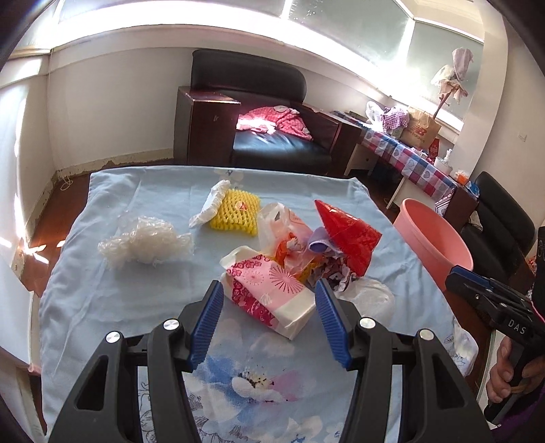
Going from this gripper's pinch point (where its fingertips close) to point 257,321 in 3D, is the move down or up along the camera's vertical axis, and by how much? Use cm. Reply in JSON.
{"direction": "down", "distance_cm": 4.8}

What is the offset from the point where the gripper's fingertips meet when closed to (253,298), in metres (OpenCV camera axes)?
(-0.014, 0.022, 0.039)

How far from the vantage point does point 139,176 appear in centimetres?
28.0

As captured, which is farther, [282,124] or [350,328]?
[282,124]

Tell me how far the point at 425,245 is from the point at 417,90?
2290mm

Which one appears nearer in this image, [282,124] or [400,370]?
[400,370]

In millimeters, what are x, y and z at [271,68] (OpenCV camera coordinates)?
(6, -1054, 1053)

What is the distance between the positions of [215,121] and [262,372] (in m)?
0.754

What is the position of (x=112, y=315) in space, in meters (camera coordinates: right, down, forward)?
(-0.144, 0.076, 0.139)

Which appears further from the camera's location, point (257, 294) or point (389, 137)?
point (389, 137)

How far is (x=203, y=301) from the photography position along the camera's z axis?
0.093 m

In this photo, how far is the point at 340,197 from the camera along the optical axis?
1.289ft

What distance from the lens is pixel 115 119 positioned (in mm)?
913

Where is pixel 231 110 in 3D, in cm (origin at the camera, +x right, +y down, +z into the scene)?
(-14.0, -43.7, 65.9)

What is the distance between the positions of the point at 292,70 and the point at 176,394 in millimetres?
1616

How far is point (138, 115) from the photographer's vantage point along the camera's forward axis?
3.254 ft

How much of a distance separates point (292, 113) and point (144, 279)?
126.0cm

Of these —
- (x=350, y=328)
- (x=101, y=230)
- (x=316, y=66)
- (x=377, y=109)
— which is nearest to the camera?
(x=350, y=328)

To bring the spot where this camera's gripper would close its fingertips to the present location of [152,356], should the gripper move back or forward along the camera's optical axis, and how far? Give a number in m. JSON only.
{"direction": "back", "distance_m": 0.077}

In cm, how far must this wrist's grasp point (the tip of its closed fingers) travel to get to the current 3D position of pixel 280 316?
3.5

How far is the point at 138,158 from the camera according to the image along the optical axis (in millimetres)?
1195

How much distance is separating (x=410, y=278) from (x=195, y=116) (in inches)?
29.78

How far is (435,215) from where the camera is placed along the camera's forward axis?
1.342 feet

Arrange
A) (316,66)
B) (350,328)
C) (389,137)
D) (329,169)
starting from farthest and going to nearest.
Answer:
(389,137), (316,66), (329,169), (350,328)

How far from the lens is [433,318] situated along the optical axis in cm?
21.2

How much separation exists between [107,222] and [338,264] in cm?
28.0

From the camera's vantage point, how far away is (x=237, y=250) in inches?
7.24
